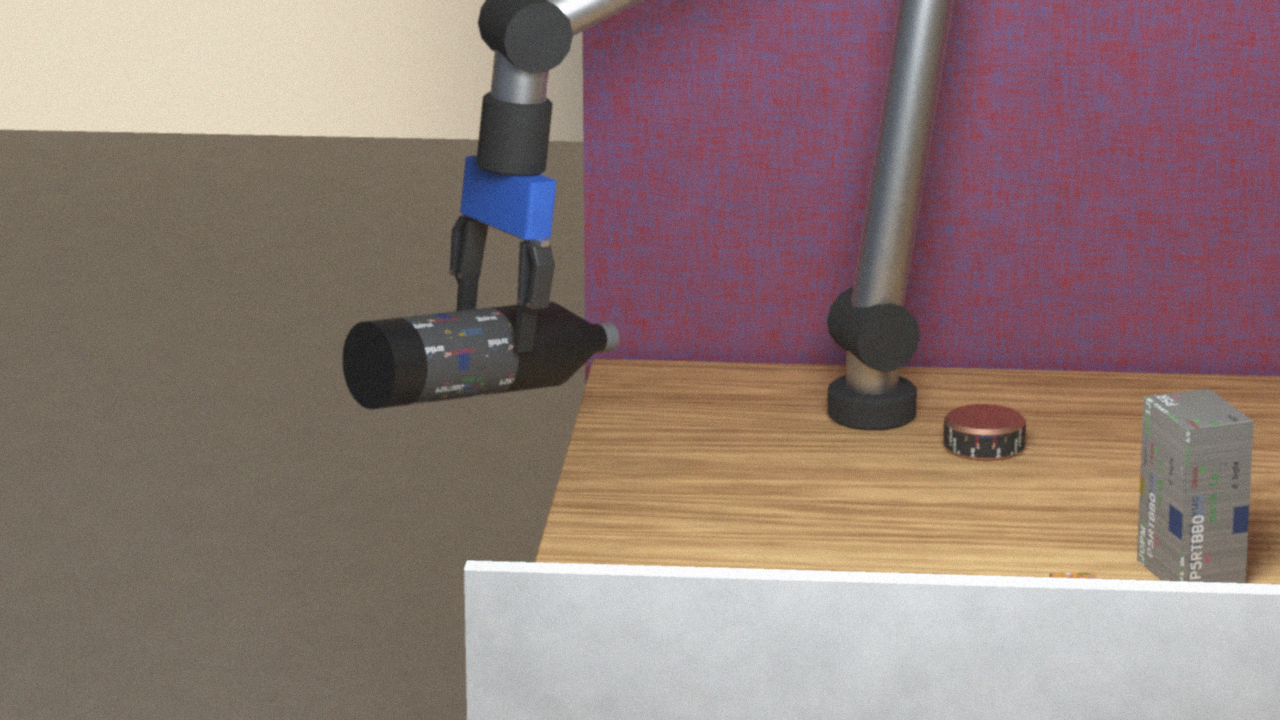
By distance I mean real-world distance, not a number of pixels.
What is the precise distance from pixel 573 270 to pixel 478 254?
361.8 centimetres

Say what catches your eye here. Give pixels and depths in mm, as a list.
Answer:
- can (984, 432): 4060 mm
- box (1194, 488): 3699 mm

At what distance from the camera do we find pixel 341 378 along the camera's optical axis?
23.132 ft

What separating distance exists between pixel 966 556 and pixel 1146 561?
17.3cm

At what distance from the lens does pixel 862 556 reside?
12.560 ft

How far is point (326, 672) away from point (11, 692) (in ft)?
1.509

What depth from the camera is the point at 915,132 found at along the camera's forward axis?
4.082m

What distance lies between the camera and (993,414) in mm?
4103

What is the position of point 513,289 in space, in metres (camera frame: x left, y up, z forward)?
(0.241, 0.134, 7.526)

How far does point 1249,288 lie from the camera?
430.2 cm

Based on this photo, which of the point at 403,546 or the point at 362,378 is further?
the point at 403,546

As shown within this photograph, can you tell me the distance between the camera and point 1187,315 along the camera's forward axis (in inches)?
170.02

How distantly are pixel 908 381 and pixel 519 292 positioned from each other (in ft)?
1.603

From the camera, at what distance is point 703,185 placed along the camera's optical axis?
14.161 ft

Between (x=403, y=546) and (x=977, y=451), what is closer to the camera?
(x=977, y=451)

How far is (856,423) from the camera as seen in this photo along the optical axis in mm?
4156

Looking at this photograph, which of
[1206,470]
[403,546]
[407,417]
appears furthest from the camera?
[407,417]

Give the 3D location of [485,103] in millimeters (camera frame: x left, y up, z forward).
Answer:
(154, 255, 3922)
